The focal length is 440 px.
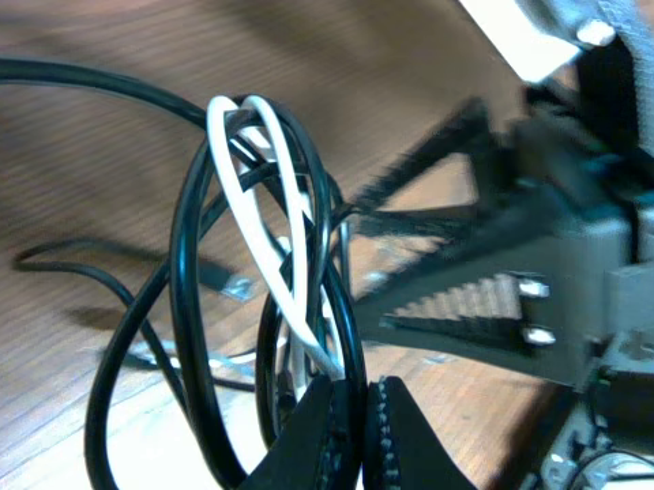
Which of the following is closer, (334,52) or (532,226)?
(532,226)

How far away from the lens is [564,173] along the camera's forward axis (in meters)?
0.11

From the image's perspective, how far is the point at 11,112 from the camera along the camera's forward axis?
8.38 inches

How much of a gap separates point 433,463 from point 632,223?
8.5 cm

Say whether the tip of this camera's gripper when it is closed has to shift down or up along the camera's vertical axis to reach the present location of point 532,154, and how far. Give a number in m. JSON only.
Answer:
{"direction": "up", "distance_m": 0.061}

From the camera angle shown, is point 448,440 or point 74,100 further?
point 448,440

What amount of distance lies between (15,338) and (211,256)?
0.09 metres

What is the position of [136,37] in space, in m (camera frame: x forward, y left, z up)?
(0.246, 0.102, 0.113)

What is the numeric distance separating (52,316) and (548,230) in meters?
0.21

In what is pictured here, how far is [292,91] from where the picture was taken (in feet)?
0.95

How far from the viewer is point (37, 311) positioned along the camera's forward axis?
20.6 cm

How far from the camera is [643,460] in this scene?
321 mm

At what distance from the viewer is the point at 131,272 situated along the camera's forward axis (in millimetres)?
226

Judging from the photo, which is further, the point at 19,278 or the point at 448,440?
the point at 448,440

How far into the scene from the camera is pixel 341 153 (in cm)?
30.0

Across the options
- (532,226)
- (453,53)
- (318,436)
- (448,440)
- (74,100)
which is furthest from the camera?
(453,53)

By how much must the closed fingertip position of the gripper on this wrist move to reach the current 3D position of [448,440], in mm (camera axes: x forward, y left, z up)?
(212, -80, -105)

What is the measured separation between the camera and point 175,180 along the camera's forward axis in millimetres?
244

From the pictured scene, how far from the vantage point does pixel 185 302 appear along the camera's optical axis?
0.306ft

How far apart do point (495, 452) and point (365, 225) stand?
0.762 ft

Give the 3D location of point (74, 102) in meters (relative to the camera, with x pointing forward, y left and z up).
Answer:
(0.226, 0.124, 0.070)

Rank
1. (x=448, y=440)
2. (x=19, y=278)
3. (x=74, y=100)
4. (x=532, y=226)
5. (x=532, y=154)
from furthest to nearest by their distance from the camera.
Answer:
(x=448, y=440) > (x=74, y=100) > (x=19, y=278) > (x=532, y=154) > (x=532, y=226)

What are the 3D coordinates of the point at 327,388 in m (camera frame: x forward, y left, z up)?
(0.086, 0.000, -0.028)

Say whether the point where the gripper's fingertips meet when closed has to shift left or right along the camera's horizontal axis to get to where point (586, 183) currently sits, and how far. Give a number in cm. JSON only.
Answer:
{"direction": "right", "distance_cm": 6.1}

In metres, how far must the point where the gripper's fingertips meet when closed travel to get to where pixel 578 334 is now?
0.07

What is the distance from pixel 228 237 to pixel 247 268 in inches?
0.81

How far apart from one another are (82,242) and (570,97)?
21.7 centimetres
